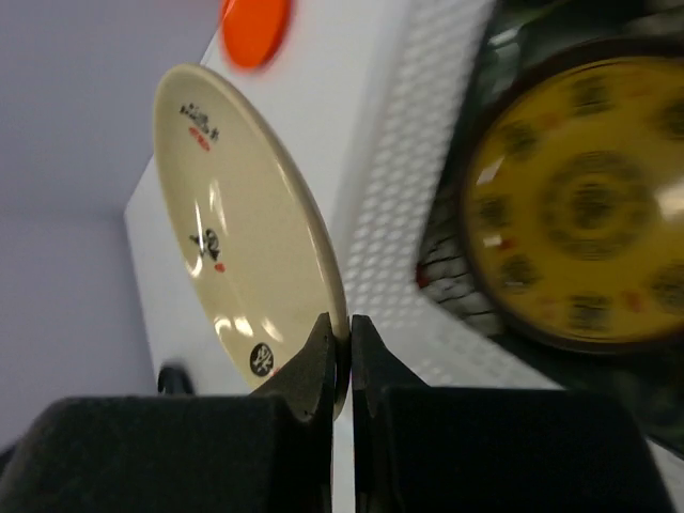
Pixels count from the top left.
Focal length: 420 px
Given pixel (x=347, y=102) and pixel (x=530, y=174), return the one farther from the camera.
pixel (x=347, y=102)
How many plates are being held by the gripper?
One
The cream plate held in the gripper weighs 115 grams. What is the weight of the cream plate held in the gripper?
115 grams
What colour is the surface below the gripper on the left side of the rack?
White
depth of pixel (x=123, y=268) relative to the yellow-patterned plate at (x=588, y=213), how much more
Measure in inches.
29.6
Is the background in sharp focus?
No, the background is blurry.
